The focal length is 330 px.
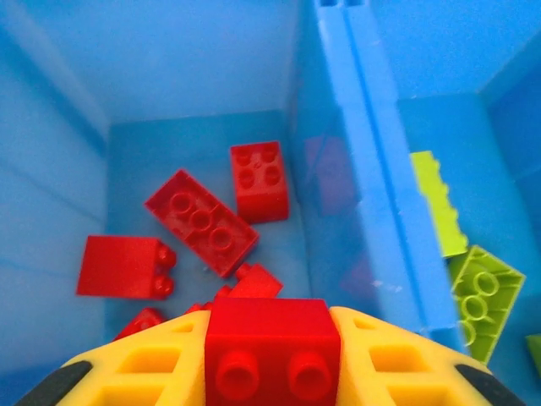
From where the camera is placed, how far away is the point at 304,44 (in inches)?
6.30

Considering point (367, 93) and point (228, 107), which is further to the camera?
point (228, 107)

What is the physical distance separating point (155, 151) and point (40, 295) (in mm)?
117

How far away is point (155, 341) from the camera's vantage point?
72mm

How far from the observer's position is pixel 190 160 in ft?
0.750

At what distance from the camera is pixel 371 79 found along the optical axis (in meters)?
0.122

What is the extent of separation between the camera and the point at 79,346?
16.7 centimetres

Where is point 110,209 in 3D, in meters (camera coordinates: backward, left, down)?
(-0.215, 0.101, 0.004)

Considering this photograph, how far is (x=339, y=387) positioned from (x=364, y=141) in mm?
76

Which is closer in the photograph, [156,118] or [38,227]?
[38,227]

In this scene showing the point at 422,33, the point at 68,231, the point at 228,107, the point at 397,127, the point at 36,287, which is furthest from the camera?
the point at 228,107

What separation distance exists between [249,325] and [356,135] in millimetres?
74

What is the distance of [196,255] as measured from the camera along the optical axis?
207 mm

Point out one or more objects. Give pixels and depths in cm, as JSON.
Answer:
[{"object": "red brick", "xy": [271, 325], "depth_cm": 7.2}, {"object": "bin", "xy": [356, 127], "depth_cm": 11.5}]

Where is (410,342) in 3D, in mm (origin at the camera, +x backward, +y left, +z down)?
(-71, -31, 30)

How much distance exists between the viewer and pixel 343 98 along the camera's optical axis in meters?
0.119

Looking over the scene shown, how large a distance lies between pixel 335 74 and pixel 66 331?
16.7 cm

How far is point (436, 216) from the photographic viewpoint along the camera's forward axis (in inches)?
7.31
